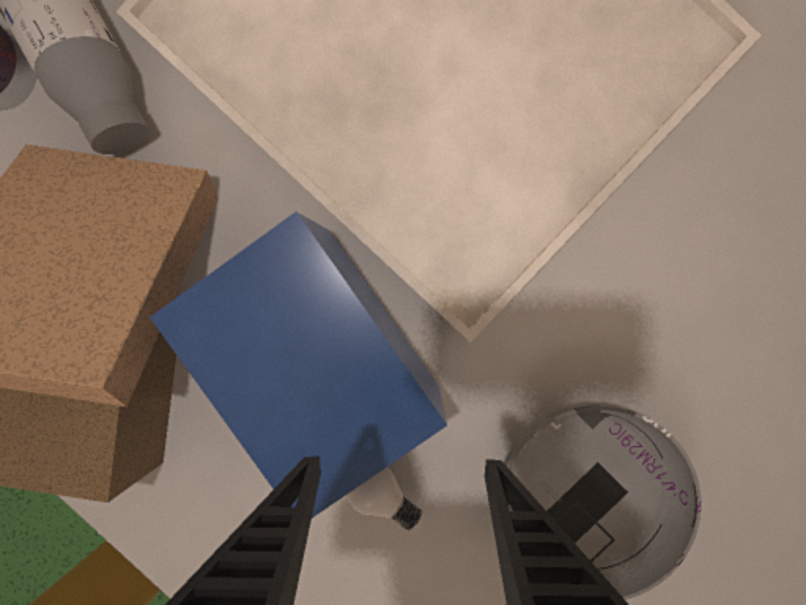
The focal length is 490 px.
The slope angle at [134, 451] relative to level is 90°.
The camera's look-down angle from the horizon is 87°.
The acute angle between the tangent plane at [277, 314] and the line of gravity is 90°.
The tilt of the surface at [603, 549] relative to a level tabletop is 1°.
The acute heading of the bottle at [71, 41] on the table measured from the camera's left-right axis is 62°.
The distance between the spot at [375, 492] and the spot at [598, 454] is 13 cm.
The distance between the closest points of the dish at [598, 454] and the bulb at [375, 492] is 4 cm.
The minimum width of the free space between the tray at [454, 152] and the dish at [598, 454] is 6 cm.
